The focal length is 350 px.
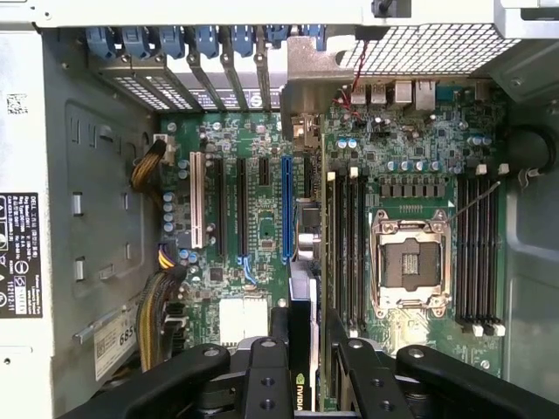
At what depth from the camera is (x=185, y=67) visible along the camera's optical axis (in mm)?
212

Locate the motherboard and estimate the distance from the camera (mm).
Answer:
[263,219], 320 mm

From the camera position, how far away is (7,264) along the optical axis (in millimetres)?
175

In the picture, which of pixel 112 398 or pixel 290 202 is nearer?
pixel 112 398

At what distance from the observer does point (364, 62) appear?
9.94 inches

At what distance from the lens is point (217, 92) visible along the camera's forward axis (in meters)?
0.262

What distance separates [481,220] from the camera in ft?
1.050

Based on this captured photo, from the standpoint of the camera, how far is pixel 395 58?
0.246 m

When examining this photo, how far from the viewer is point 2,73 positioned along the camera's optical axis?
0.169 meters

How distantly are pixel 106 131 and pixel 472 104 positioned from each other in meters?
0.310

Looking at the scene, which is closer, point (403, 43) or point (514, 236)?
point (403, 43)

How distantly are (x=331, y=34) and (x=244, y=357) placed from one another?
172mm

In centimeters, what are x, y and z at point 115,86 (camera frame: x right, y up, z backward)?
(-11.3, 8.7, -23.6)

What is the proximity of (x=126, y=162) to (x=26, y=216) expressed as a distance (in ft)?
0.322

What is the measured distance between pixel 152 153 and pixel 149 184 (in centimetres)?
4.7

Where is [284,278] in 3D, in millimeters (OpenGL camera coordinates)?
(4, -61, -323)

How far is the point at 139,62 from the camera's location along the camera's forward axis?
0.206 metres
